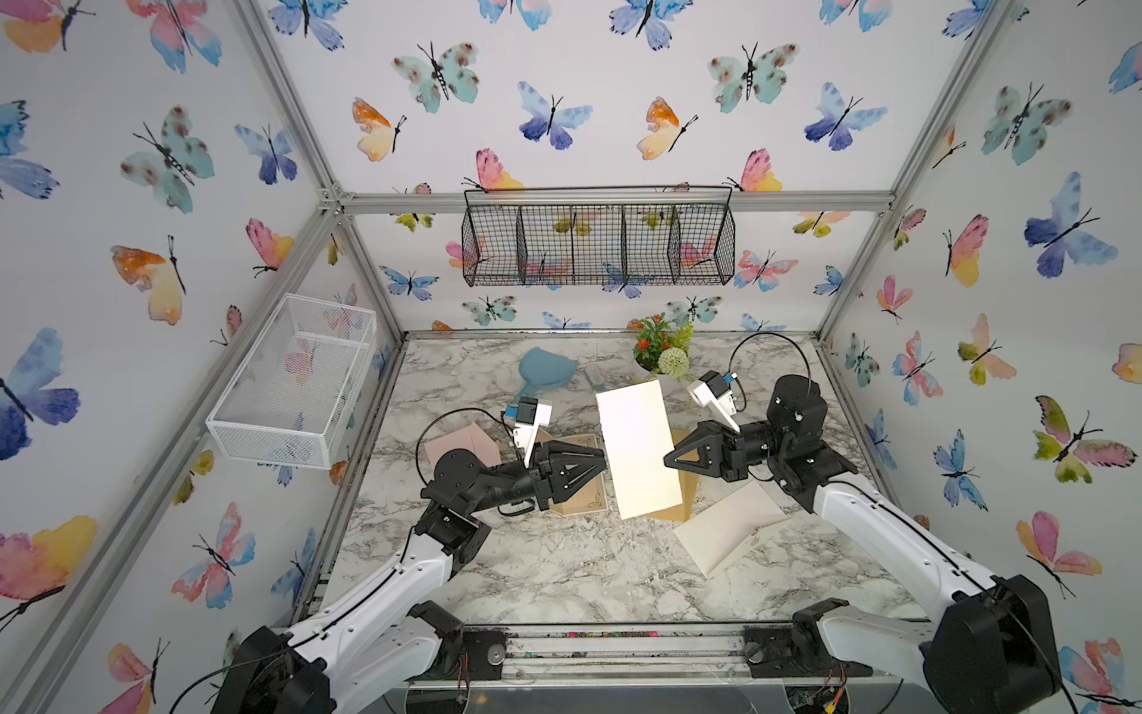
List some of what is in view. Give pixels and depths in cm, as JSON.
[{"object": "cream white envelope", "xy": [709, 537], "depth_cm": 88.2}, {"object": "aluminium base rail", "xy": [553, 655], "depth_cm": 76.5}, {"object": "teal plastic dustpan", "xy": [540, 367], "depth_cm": 116.6}]
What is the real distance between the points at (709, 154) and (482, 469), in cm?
75.8
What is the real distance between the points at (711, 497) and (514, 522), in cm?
41.0
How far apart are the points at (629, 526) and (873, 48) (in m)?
0.953
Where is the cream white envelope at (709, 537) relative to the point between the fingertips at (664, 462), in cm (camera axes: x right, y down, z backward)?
12.8, 19.3, -23.8
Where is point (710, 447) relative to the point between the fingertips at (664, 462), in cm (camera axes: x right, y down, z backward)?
6.4, -2.3, 0.7
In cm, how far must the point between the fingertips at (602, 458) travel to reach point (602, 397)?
8.7
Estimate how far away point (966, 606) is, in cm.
41.0
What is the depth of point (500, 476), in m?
0.620
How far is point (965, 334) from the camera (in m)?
0.787
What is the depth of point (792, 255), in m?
1.077
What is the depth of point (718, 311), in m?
1.222
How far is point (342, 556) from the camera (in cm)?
86.2
